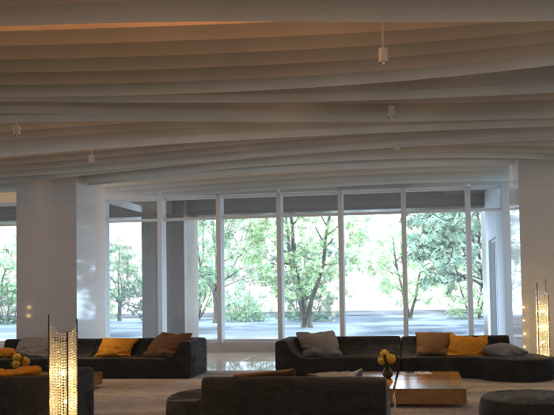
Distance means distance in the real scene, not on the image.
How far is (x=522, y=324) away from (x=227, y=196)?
7154mm

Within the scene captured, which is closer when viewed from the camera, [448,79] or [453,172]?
[448,79]

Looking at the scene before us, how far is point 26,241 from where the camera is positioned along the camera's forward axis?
1406cm

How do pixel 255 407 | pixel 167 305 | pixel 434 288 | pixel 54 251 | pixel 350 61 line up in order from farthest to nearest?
pixel 167 305 > pixel 434 288 > pixel 54 251 > pixel 350 61 > pixel 255 407

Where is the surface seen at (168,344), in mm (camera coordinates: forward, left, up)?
(11320, 1740, -2209)

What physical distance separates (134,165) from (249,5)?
701 centimetres

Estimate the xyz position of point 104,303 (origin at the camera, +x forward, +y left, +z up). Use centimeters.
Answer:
(1487, 362, -203)

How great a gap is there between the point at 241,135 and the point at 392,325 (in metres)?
6.81

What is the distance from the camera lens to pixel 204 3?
5.73 metres

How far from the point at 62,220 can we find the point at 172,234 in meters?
2.95

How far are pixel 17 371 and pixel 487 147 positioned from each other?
803 cm

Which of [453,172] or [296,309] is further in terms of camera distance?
[296,309]

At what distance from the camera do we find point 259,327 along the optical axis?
51.3ft

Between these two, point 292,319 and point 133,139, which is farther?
point 292,319

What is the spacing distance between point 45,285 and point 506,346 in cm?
876

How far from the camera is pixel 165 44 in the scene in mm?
7300

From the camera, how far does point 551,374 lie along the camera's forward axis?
946 cm

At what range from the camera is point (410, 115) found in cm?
895

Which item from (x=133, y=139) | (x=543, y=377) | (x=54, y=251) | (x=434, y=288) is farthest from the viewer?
(x=434, y=288)

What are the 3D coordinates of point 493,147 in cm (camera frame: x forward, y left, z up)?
(1152, -358, 100)

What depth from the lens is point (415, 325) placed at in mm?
14963

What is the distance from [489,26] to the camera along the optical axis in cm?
671

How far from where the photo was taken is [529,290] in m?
12.1
